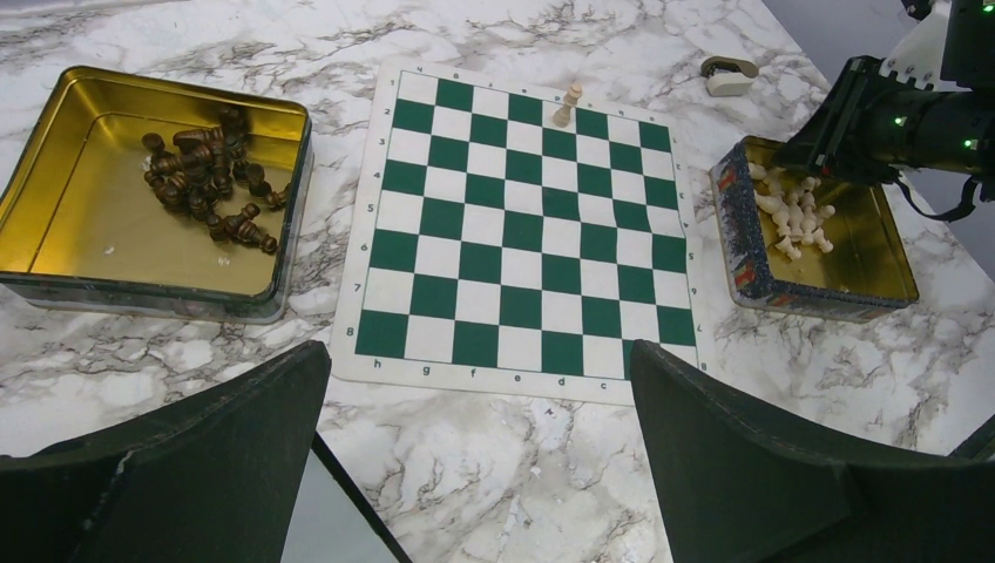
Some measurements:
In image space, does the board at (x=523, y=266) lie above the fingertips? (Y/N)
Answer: Y
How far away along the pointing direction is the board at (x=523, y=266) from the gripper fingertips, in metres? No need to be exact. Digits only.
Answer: 0.22
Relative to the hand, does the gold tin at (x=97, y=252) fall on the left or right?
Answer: left
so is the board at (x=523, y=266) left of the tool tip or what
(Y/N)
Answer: N
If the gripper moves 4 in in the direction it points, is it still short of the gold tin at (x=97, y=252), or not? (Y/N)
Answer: Y
